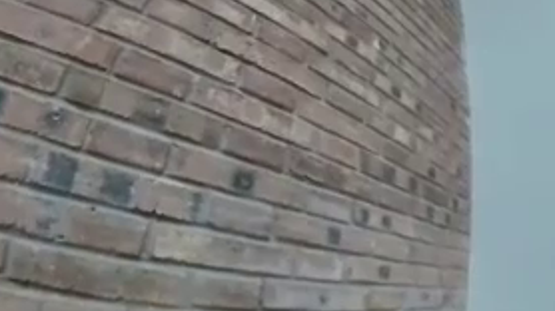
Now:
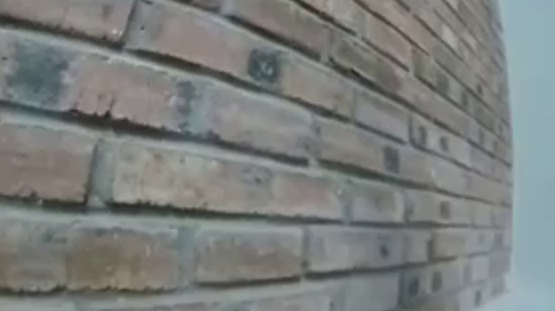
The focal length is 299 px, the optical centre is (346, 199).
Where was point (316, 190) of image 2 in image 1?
[272, 256]
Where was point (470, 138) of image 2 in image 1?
[416, 214]
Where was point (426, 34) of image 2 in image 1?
[376, 137]
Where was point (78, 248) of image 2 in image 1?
[133, 278]
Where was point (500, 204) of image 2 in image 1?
[451, 267]
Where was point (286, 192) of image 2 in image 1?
[252, 256]
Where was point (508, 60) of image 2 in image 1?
[472, 141]
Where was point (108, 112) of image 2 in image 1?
[154, 210]
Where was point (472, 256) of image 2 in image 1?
[414, 310]
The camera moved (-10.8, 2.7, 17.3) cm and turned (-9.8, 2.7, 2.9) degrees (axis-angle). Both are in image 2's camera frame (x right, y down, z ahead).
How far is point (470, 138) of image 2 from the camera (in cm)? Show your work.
In image 1: (416, 214)
Lens distortion: too large to triangulate
Depth ≈ 56.6 cm
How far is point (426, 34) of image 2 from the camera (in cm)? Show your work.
In image 1: (376, 137)
Lens distortion: too large to triangulate
Depth ≈ 46.3 cm
